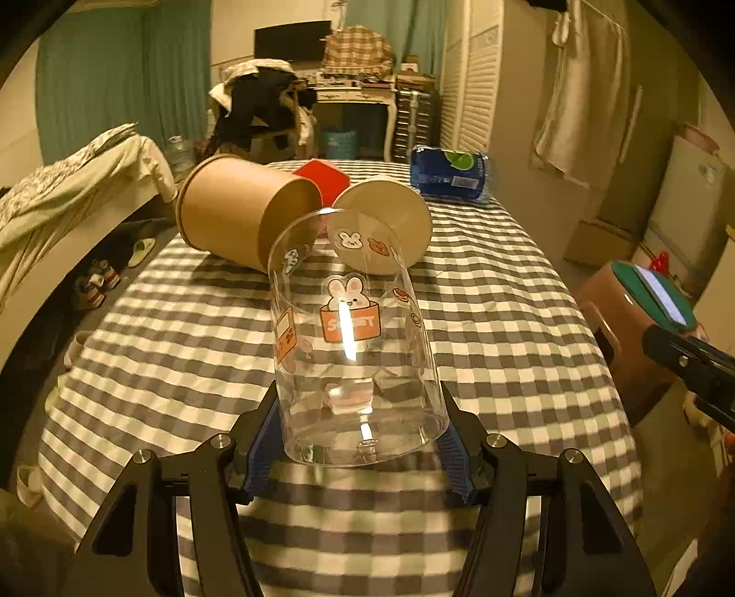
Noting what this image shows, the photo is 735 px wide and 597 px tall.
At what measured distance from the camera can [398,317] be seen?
96 mm

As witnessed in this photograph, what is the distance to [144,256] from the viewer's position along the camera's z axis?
112.9cm

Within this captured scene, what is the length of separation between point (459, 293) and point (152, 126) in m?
3.83

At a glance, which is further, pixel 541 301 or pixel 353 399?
pixel 541 301

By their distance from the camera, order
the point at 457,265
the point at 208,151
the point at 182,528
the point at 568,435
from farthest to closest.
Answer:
the point at 208,151
the point at 457,265
the point at 568,435
the point at 182,528

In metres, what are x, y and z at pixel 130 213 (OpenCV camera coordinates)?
(-1.113, -0.499, 0.992)

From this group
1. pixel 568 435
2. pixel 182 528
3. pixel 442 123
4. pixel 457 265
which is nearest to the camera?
pixel 182 528

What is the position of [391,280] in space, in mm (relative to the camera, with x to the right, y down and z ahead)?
(13, -13, 104)

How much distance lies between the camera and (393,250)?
0.12 meters

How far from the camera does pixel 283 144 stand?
1.97 m

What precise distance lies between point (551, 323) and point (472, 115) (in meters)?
1.60

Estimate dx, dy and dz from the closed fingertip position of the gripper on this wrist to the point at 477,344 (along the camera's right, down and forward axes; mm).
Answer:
(73, -17, 28)

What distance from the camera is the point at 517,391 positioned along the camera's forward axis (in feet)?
0.44

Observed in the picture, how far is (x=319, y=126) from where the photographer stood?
2.14m

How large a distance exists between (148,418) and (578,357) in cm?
26.4

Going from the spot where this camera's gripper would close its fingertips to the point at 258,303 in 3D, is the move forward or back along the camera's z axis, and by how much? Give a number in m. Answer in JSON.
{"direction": "forward", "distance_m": 0.050}

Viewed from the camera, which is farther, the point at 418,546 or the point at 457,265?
the point at 457,265

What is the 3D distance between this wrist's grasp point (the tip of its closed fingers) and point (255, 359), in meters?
0.06

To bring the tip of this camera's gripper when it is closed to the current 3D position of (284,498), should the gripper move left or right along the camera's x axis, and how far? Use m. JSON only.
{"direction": "left", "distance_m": 0.029}

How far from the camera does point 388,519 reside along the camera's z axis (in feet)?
0.29

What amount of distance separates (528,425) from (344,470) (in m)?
0.10

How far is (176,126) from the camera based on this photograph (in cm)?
221.3

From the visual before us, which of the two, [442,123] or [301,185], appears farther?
[442,123]

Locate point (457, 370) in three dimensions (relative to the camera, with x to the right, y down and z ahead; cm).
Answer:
(5.5, 3.0, 14.4)

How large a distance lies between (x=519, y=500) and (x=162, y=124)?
3893mm

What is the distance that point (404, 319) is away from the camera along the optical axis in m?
0.10

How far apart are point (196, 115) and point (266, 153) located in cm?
130.0
